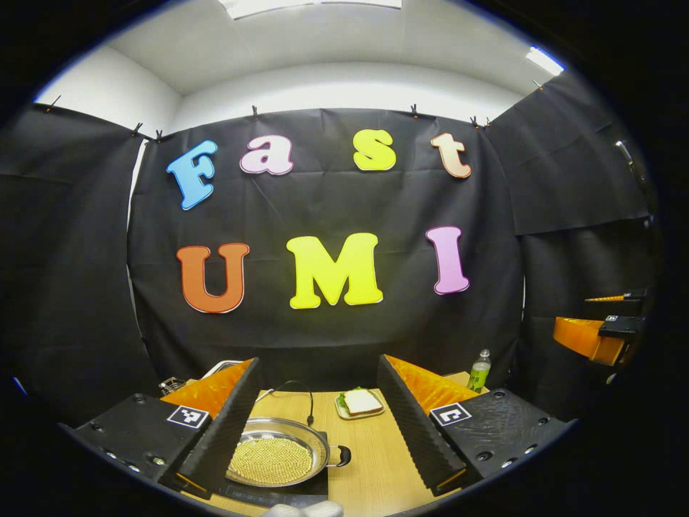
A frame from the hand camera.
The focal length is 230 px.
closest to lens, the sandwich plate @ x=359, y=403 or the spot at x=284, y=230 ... the sandwich plate @ x=359, y=403
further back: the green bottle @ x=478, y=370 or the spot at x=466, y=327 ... the spot at x=466, y=327
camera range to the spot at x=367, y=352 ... 751 millimetres
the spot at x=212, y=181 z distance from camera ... 770 millimetres
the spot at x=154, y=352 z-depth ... 630 millimetres
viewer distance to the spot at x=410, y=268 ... 810 millimetres
